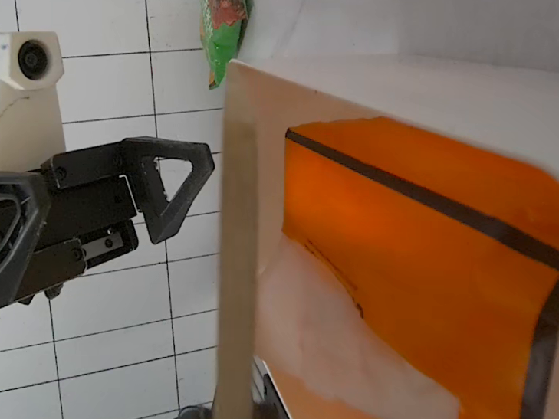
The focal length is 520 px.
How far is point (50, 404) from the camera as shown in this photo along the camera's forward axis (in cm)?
75.6

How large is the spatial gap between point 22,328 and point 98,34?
0.40 metres

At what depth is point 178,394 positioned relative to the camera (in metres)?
0.82

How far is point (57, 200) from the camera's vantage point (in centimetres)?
26.3

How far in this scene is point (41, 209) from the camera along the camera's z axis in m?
0.20

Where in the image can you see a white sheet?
[355,358]

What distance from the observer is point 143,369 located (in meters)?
0.79

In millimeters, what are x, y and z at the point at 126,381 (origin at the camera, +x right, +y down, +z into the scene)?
(-234, 236, 788)

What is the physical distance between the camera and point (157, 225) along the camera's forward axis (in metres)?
0.29

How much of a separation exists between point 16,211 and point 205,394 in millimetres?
684

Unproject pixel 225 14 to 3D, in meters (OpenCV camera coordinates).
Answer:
(-0.060, -0.199, 0.536)

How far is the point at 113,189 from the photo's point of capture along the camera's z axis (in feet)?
0.95

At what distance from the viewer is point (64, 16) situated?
646 millimetres

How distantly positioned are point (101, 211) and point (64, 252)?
0.03 meters

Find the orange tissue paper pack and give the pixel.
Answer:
(412, 254)
